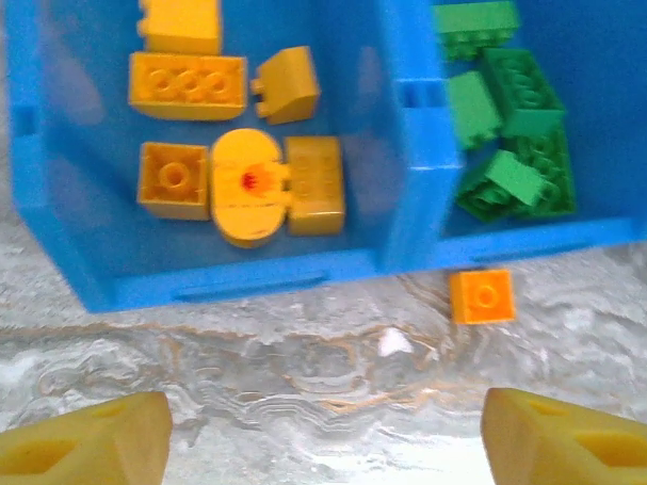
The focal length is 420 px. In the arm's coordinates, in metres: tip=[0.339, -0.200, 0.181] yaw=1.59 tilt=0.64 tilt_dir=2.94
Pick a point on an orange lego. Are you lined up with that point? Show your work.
Orange lego: at (482, 295)
Spot straight below the gripper: (281, 362)
Error right in the picture: about 0.122 m
Error up in the picture: about 0.041 m
Picture right, in the arm's axes = (cos(yaw), sin(yaw)) = (cos(1.59), sin(1.59)) = (-0.019, 1.000)
Picture up, in the arm's axes = (-sin(yaw), cos(yaw)) = (-1.000, -0.019)
Move = error right * picture right + error up * picture up = 0.122 * (-0.019, 1.000) + 0.041 * (-1.000, -0.019) = (-0.043, 0.121) m
New position = tip + move = (0.339, -0.200) + (-0.043, 0.121) = (0.296, -0.079) m
Length of the move = sqrt((-0.043)^2 + 0.121^2) = 0.128 m
Lined up (within 0.02 m)? 0.128 >= 0.02, so no
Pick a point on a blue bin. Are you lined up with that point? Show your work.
Blue bin: at (77, 135)
Spot straight below the gripper: (281, 362)
Error right in the picture: about -0.093 m
Error up in the picture: about 0.101 m
Picture right, in the arm's axes = (cos(yaw), sin(yaw)) = (cos(1.59), sin(1.59)) = (-0.019, 1.000)
Picture up, in the arm's axes = (-sin(yaw), cos(yaw)) = (-1.000, -0.019)
Move = error right * picture right + error up * picture up = -0.093 * (-0.019, 1.000) + 0.101 * (-1.000, -0.019) = (-0.099, -0.095) m
New position = tip + move = (0.339, -0.200) + (-0.099, -0.095) = (0.240, -0.295) m
Length of the move = sqrt((-0.099)^2 + (-0.095)^2) = 0.137 m
Lined up (within 0.02 m)? 0.137 >= 0.02, so no
